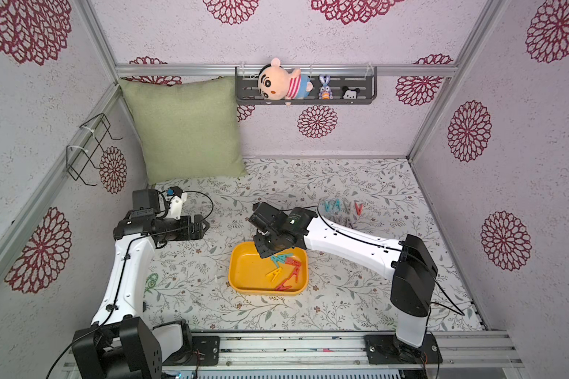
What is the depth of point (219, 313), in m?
0.823
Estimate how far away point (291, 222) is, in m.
0.583
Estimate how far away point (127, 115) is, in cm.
106.8
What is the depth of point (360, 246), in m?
0.506
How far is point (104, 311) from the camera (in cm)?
41.9
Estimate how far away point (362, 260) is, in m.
0.514
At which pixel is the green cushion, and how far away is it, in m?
(204, 117), 0.967 m
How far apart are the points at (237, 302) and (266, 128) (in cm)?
69.7
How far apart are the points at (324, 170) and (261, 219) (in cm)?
63.7
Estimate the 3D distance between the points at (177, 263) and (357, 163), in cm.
85.2
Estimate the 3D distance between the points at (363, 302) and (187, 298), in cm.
54.9
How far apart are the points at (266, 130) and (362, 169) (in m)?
0.456
